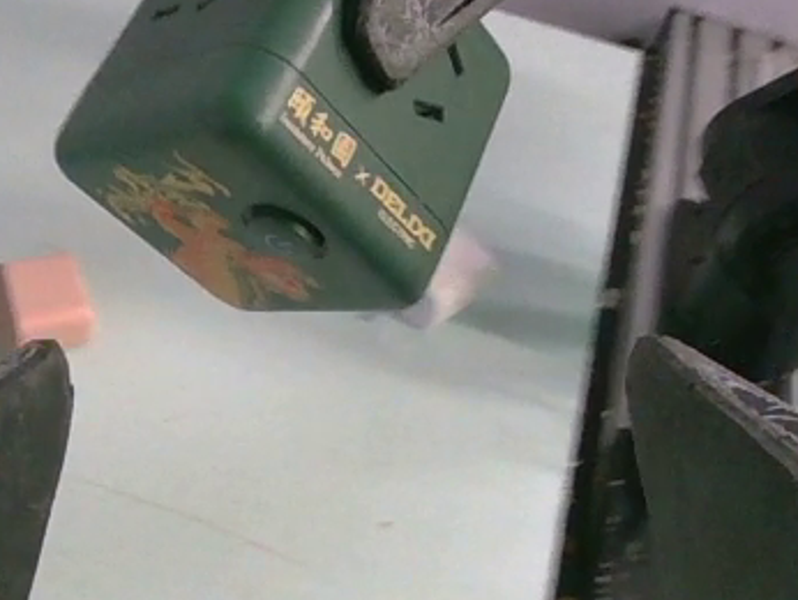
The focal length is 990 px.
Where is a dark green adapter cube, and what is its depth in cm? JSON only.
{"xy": [287, 174], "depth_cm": 15.3}
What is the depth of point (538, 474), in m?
0.444
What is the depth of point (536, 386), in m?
0.477
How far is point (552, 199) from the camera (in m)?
0.571
